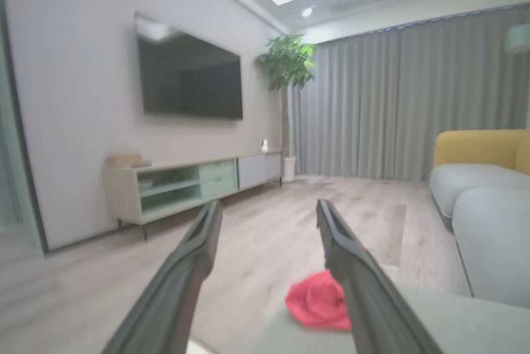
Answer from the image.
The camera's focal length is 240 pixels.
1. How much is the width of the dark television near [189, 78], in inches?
27.7 inches.
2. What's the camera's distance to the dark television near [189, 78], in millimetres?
2097 millimetres.
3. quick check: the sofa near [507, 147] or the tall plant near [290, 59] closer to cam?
The sofa.
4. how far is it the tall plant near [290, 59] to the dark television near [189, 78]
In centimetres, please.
144.9 centimetres.
